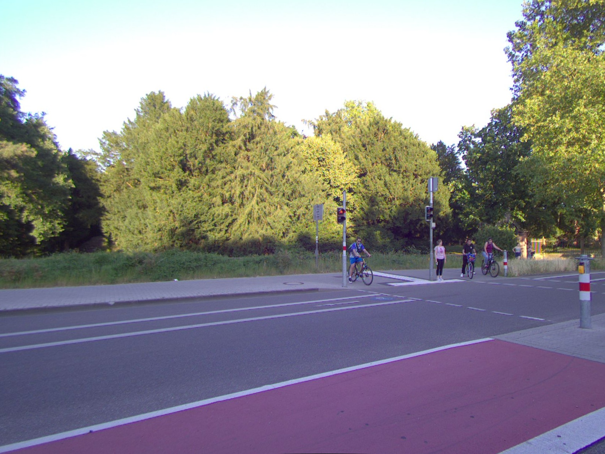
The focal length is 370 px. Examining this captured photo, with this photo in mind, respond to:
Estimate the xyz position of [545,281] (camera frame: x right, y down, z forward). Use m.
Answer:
(9.32, 2.00, 13.67)

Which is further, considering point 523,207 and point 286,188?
point 523,207

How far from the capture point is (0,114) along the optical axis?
110ft

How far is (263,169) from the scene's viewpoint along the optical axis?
36400 millimetres

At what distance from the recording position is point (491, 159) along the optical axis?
45.7m

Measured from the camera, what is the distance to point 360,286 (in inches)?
516

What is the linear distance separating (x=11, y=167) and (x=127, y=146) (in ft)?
32.0

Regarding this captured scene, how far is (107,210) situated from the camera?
42680 mm

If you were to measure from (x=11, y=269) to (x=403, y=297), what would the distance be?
13159 millimetres

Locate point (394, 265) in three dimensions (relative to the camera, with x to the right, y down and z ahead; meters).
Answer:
(5.37, 2.13, 21.30)

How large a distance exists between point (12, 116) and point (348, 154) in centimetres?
3311

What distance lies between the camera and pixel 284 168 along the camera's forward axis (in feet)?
116

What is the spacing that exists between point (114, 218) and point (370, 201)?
1030 inches

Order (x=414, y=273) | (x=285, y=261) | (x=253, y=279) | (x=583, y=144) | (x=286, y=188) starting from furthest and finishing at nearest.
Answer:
1. (x=286, y=188)
2. (x=583, y=144)
3. (x=285, y=261)
4. (x=414, y=273)
5. (x=253, y=279)

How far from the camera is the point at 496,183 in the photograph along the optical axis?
4648cm

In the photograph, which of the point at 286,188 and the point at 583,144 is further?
the point at 286,188

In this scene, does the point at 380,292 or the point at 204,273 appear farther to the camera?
the point at 204,273

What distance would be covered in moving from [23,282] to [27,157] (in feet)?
91.1

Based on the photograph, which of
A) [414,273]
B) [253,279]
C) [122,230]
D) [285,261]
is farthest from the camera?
[122,230]

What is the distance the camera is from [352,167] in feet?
132

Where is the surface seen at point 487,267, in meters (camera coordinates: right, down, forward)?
(8.98, 1.89, 17.49)

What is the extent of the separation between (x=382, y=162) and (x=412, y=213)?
8.98 metres

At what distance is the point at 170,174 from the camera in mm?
32569
